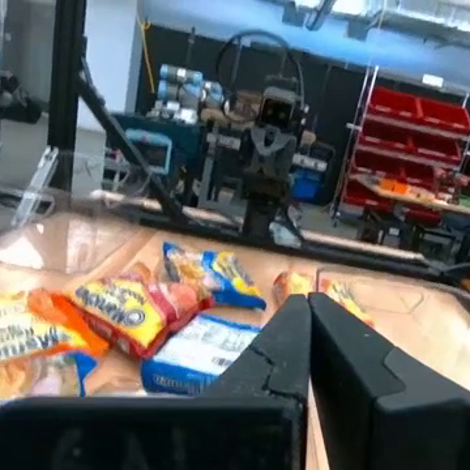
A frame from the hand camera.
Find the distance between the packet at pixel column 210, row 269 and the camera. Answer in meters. From the viewpoint of this photo, the packet at pixel column 210, row 269 is 0.551 m away.
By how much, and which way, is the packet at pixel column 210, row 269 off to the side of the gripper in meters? Measured sideways from the fingers, the position of the packet at pixel column 210, row 269 is 0.079 m to the left.
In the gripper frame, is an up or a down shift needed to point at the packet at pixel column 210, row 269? In the gripper frame, pointing straight at the packet at pixel column 210, row 269 requires the gripper to move down.
